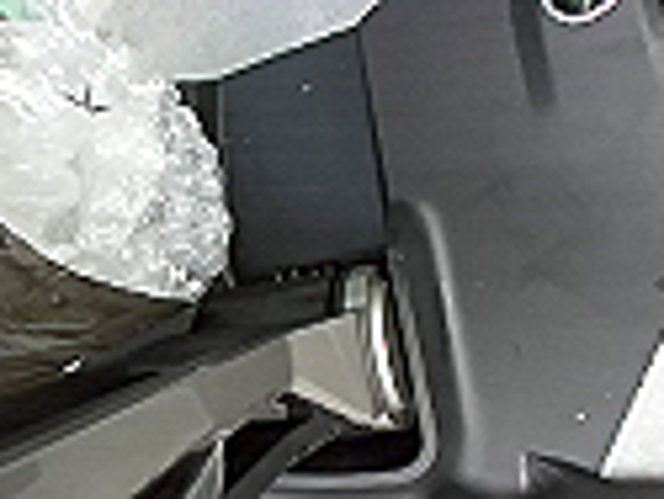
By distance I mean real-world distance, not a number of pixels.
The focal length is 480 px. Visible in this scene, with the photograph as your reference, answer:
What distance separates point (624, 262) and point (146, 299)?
0.333 metres

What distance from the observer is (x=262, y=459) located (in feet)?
0.774

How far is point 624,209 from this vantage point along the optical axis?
356 millimetres

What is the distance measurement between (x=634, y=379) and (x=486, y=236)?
0.467ft

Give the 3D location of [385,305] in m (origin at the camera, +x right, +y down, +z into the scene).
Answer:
(0.038, 0.041, 0.353)

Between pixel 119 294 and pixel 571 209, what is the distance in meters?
0.322

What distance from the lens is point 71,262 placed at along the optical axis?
0.261m

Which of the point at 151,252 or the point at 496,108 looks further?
the point at 496,108

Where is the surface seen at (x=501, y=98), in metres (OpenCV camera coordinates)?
(0.135, -0.121, 0.389)

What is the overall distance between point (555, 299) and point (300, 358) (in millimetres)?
215

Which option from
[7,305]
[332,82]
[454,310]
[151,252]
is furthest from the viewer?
[332,82]

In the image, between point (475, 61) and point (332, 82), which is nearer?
point (475, 61)

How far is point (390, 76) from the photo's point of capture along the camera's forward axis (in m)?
0.420

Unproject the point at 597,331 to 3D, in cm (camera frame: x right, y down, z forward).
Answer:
(19.2, 6.0, 35.5)

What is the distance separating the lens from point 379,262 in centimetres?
44.0

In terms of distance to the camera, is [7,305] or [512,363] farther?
[512,363]

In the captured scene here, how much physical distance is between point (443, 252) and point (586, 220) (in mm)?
105

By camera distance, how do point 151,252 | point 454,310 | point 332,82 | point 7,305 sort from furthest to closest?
point 332,82 > point 454,310 > point 151,252 > point 7,305

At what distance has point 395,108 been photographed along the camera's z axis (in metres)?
0.416

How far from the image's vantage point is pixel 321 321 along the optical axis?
31.3 cm

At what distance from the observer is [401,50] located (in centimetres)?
41.6

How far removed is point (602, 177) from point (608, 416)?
0.173 m

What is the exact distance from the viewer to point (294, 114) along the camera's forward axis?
19.32 inches
